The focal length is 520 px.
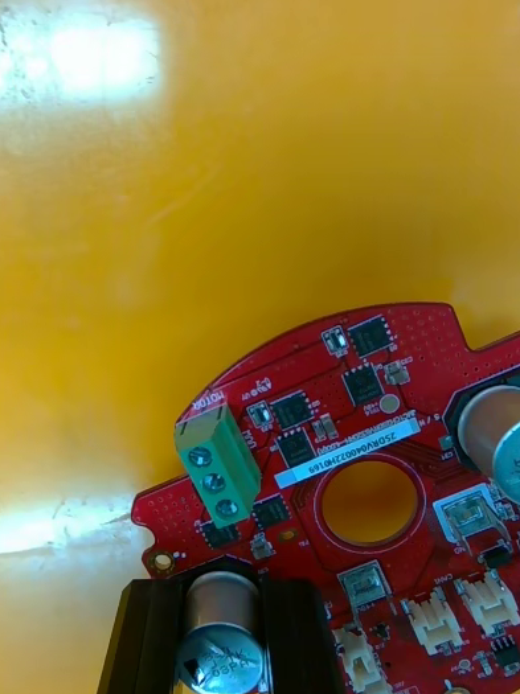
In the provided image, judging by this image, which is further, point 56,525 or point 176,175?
point 56,525

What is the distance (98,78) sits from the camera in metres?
0.088

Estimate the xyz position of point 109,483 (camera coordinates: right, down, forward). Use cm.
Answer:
(-3.5, 3.1, 11.7)

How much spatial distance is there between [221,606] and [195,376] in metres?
0.045

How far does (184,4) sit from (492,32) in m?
0.054

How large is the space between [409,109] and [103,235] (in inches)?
2.42

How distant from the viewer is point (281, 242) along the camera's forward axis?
0.103 metres

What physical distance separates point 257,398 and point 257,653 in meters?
0.046

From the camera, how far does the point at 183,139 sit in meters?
0.094

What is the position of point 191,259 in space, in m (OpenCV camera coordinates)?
(-0.014, -0.017, 0.101)

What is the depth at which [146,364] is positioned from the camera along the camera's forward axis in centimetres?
10.8

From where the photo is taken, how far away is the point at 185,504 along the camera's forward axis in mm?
105

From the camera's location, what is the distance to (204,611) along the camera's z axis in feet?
0.317

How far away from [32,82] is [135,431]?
7.1 centimetres

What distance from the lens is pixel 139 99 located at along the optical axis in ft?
0.296

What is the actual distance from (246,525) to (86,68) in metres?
0.091

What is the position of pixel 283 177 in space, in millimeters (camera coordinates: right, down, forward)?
(4, -32, 98)

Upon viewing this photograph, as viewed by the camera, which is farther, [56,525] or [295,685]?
[56,525]

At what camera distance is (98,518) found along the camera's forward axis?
0.120 meters

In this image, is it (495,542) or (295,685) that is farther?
(495,542)

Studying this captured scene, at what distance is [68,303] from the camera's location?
10.1cm
